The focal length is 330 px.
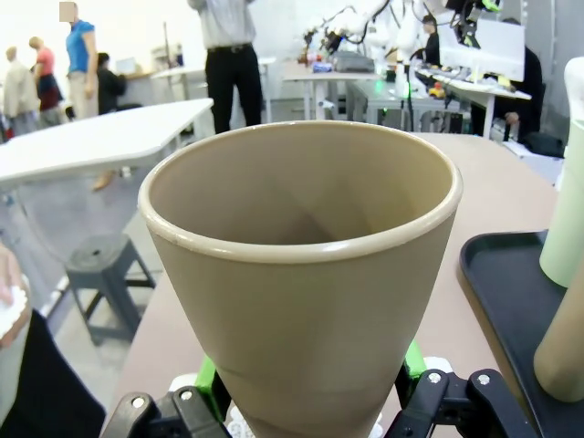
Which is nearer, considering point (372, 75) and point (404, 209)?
point (404, 209)

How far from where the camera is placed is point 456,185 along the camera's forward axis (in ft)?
0.224

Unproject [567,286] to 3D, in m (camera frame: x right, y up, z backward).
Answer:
(0.283, -0.064, -0.253)

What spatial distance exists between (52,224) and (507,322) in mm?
2908

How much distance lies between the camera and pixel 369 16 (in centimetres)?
164.6

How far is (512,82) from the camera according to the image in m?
1.757

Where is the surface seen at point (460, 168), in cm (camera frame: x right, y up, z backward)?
(28.8, 9.6, -51.2)

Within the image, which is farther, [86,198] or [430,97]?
[86,198]

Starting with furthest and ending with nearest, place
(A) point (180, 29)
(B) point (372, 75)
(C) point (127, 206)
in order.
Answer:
(A) point (180, 29) → (C) point (127, 206) → (B) point (372, 75)

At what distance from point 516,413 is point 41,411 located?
1.361 feet

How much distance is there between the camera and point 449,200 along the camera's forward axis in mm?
63

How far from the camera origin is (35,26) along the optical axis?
2810mm

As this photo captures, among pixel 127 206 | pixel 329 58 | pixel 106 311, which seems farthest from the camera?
pixel 127 206

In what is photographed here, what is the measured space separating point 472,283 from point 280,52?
4.741 m

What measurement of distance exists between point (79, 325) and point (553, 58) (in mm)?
4624

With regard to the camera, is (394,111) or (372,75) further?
(394,111)

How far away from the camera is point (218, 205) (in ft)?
0.359

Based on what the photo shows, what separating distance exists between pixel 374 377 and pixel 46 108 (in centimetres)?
460.8

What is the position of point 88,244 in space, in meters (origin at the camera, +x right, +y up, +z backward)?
(-0.844, -0.080, -1.207)

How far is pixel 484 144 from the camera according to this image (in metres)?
0.621

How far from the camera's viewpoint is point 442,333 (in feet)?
0.781

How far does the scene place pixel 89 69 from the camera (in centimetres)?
226.7

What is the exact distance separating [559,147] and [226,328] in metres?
2.471
